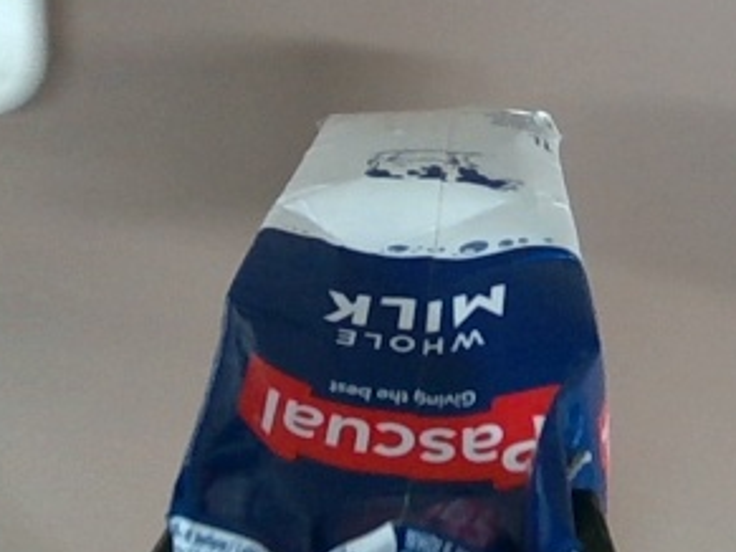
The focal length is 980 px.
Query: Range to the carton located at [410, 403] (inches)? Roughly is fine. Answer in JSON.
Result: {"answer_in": 6}
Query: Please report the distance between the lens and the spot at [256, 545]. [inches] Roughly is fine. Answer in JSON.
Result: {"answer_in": 5}
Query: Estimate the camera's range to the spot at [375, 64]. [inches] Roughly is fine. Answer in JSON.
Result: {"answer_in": 18}
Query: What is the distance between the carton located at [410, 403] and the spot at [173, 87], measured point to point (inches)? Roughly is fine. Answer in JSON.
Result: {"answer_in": 14}
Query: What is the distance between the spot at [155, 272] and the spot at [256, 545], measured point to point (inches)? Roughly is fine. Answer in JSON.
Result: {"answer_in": 15}
